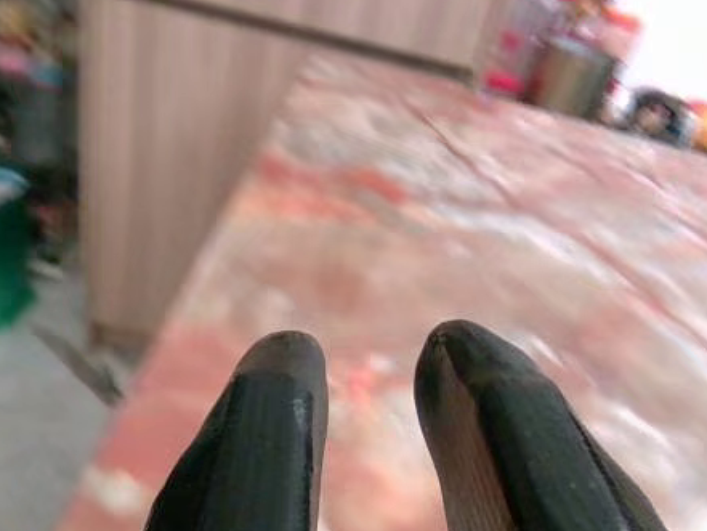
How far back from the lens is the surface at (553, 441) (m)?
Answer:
0.068m.
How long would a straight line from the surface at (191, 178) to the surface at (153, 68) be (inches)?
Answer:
7.0in.
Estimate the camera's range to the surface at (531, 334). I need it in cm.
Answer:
36.5cm.
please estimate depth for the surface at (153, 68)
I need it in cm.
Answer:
97.7cm.
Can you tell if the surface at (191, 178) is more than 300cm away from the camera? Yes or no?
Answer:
No.
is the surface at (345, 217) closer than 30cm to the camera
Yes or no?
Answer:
No.
